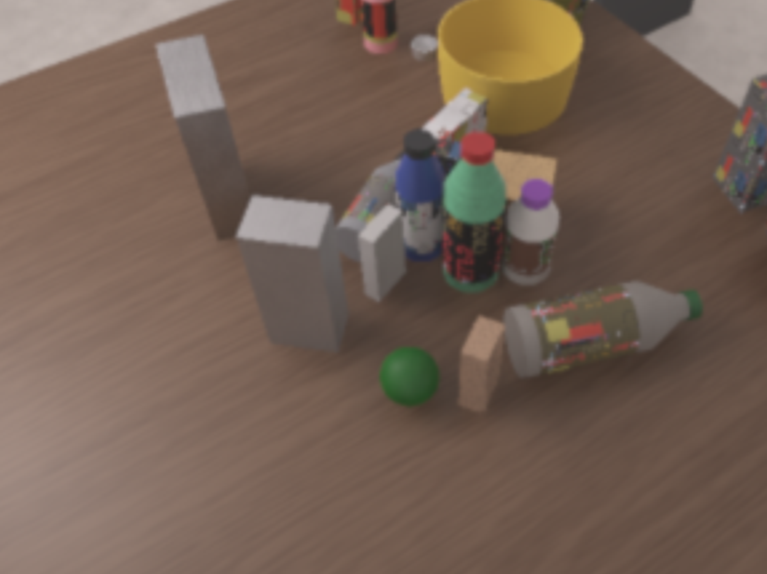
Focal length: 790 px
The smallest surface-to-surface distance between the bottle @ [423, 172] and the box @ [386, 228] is 0.017 meters.
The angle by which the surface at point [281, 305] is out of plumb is 0 degrees.
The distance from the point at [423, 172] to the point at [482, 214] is 0.074 meters.
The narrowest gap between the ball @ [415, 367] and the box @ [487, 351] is 0.021 meters.
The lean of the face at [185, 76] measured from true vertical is 90 degrees.
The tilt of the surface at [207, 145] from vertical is 0 degrees.
